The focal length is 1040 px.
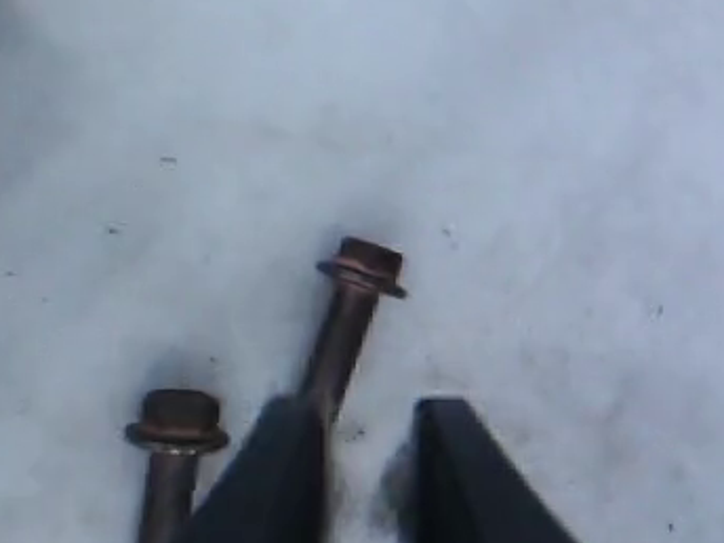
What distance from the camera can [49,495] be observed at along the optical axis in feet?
0.691

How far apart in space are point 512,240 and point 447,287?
0.84 inches

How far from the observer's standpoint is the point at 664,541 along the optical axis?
270 millimetres

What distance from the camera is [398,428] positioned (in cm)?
24.1

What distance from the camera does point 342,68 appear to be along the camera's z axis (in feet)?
0.773

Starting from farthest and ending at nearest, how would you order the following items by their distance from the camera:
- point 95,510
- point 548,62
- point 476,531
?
point 548,62 → point 95,510 → point 476,531

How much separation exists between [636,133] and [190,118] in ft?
0.388

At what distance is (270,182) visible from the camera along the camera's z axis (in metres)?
0.229

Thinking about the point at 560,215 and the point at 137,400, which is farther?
the point at 560,215

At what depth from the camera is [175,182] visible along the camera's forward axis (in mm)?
220

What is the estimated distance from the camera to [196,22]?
222 mm

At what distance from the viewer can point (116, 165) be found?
21.5 cm

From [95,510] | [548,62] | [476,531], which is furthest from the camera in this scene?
[548,62]

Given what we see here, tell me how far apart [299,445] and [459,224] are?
0.496ft

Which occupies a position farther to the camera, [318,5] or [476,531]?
[318,5]

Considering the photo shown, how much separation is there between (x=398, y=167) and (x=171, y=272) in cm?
5.9

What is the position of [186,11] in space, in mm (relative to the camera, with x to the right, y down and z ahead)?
(-38, -56, 221)

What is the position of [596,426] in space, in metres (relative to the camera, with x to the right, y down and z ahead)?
(0.058, 0.038, 0.263)

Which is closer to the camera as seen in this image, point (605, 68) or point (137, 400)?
point (137, 400)

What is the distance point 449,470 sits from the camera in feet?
0.319

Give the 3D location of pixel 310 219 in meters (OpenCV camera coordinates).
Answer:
(-0.012, -0.012, 0.233)

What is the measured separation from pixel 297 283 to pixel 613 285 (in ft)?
0.278

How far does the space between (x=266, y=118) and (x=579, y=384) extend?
0.102 metres
